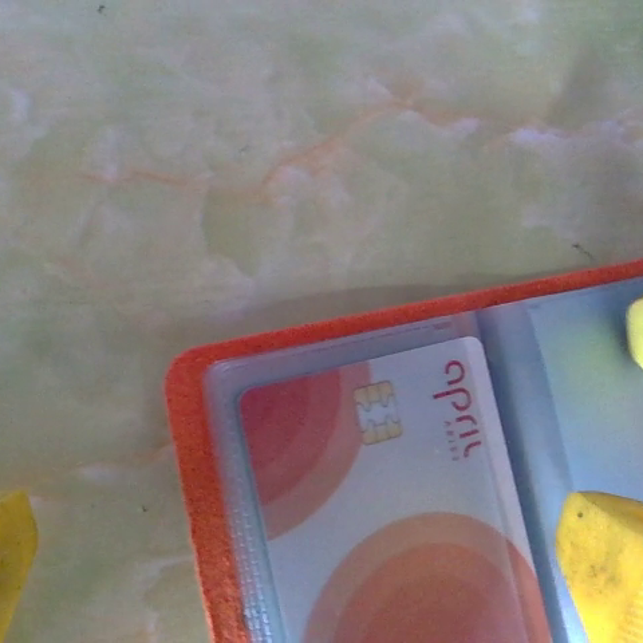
From the hand camera's perspective, the orange folding card holder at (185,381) is offset from the gripper centerline by 8mm up.
The lateral correction needed for the orange folding card holder is to the left.
To be level with the orange folding card holder, the gripper must still advance 20mm.
